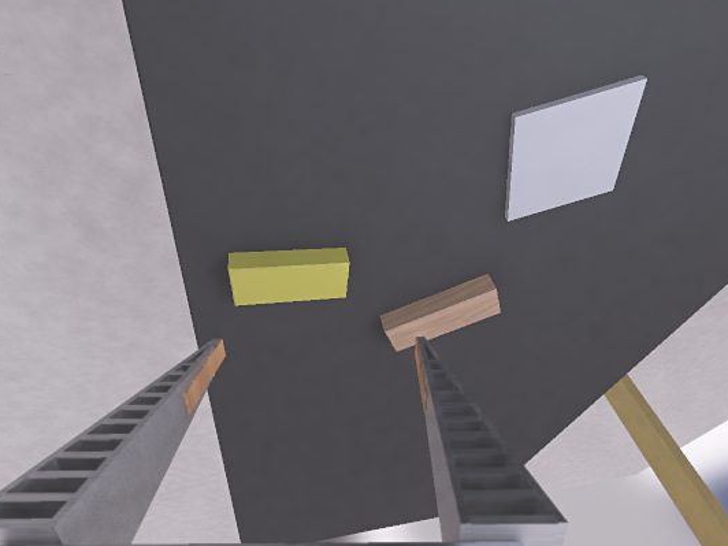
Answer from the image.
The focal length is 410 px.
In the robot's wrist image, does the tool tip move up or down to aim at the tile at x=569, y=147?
up
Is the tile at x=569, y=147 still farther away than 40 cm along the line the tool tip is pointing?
No.
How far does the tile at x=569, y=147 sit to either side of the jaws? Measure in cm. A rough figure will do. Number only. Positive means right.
+18
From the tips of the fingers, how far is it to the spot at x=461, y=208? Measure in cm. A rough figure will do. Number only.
25
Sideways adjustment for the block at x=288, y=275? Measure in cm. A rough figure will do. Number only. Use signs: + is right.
-5
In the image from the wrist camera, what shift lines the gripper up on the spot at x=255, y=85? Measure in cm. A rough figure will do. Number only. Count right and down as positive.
-5, -10
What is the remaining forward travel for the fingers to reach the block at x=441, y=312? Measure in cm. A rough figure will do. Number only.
26
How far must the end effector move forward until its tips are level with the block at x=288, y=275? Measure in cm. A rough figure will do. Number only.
19
